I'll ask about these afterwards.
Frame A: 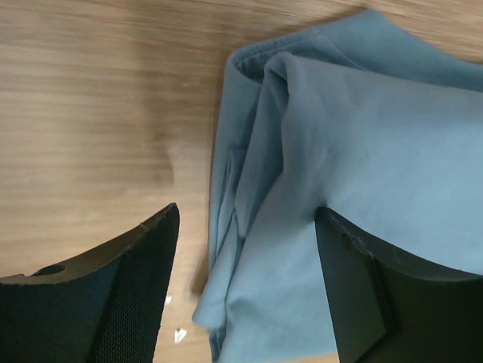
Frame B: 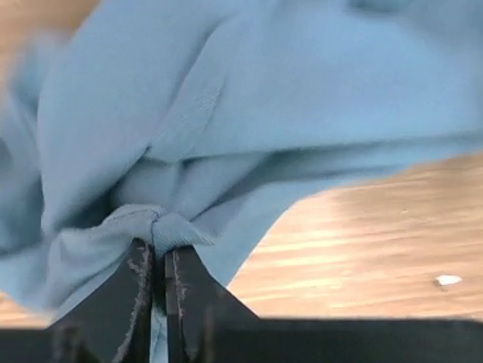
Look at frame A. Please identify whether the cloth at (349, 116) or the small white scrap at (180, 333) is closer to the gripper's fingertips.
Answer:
The cloth.
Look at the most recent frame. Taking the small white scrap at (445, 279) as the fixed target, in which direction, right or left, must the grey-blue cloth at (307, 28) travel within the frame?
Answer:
Right.
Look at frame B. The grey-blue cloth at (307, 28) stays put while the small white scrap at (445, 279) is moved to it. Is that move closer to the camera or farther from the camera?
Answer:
Closer.
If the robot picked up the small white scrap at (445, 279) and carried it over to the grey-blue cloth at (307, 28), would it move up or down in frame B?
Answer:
Up.
